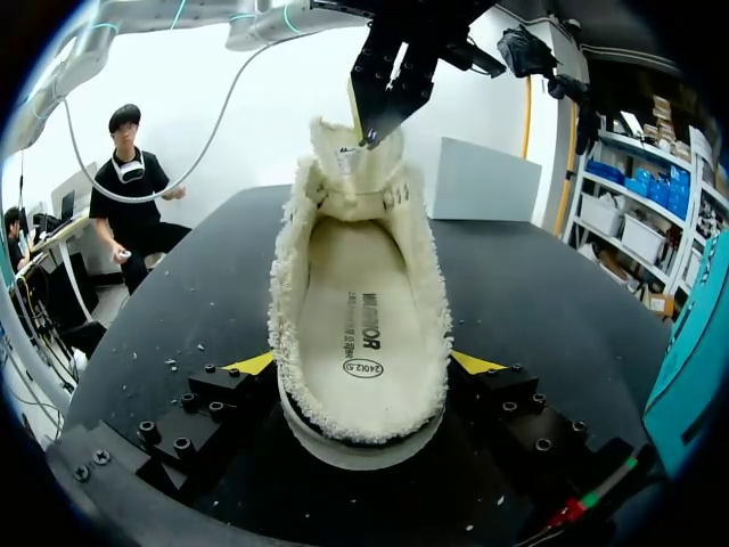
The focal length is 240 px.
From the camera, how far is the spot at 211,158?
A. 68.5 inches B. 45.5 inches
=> B
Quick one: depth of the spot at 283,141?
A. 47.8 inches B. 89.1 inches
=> A
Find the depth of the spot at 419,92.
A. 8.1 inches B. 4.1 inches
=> B
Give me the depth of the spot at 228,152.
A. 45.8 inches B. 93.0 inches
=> A
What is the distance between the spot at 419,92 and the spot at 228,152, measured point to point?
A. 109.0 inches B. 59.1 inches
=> B
